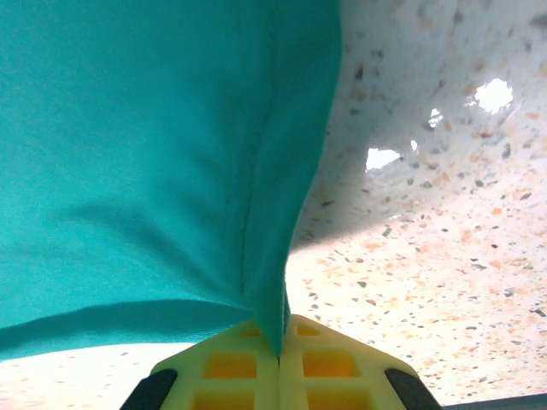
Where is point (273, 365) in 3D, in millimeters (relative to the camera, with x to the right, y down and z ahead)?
(0, 30, 64)

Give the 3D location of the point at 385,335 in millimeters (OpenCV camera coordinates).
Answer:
(43, 49, 128)

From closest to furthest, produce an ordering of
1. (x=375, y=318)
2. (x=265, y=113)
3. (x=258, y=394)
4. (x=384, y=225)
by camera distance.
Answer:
(x=258, y=394) < (x=265, y=113) < (x=384, y=225) < (x=375, y=318)

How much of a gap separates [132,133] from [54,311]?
10.0cm

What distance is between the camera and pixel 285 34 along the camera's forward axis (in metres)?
0.07

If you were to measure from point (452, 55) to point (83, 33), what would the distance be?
0.08 metres

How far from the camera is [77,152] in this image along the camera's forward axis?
0.09 meters

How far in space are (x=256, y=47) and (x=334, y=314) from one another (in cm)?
9.5

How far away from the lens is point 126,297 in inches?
5.00

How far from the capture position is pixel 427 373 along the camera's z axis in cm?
14.1

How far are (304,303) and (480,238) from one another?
0.06 m

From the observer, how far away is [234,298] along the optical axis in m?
0.11

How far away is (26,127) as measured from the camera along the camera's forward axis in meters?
0.09

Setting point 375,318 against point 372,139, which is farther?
point 375,318

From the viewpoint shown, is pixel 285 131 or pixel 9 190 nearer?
pixel 285 131

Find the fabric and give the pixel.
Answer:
[155,144]

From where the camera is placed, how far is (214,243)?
0.10m

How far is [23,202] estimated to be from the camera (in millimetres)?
102
